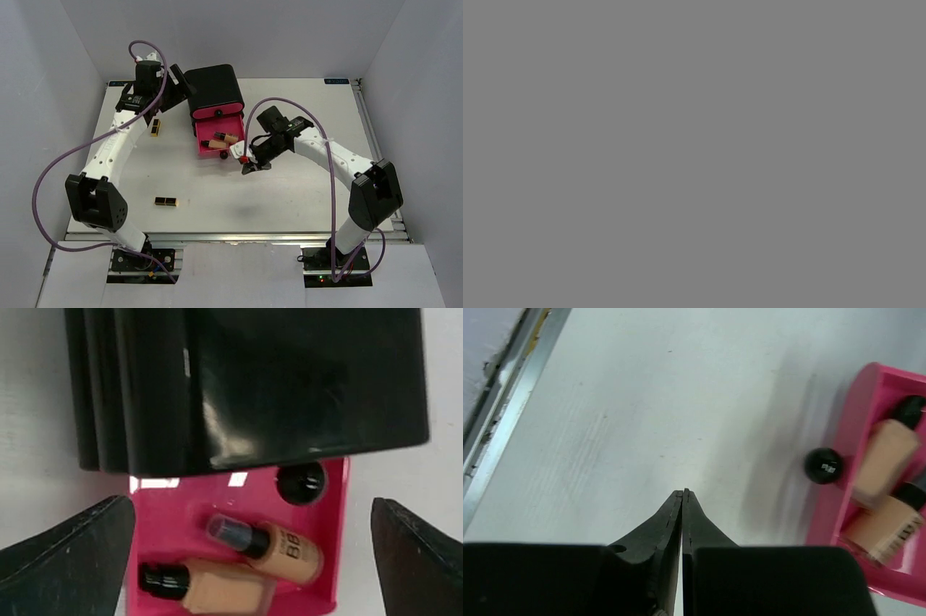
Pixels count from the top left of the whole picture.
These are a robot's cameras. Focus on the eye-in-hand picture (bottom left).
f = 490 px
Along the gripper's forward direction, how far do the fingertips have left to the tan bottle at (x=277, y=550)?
about 8.6 cm
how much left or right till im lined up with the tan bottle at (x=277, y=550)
right by 1.2 cm
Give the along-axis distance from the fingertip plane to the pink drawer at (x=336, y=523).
about 12.0 cm
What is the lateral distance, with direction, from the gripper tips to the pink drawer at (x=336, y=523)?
right by 5.8 cm
